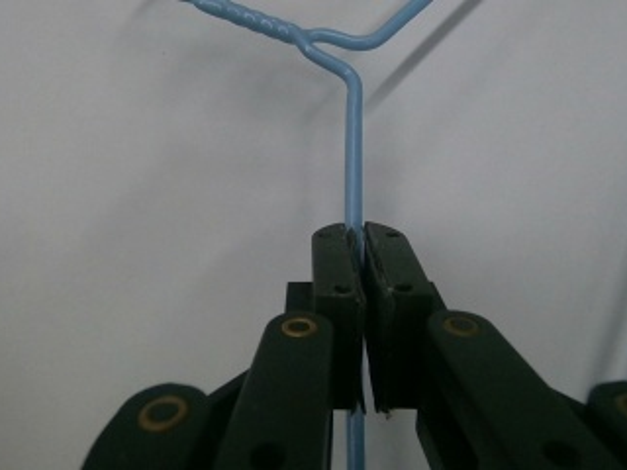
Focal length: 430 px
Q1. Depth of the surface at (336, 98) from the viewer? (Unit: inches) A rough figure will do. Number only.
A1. 6

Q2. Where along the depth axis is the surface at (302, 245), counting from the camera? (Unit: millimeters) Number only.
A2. 132

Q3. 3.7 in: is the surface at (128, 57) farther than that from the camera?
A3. yes

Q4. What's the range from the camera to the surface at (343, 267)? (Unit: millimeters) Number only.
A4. 84

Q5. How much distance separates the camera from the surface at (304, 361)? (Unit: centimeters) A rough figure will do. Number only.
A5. 6

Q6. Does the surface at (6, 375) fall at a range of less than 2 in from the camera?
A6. no

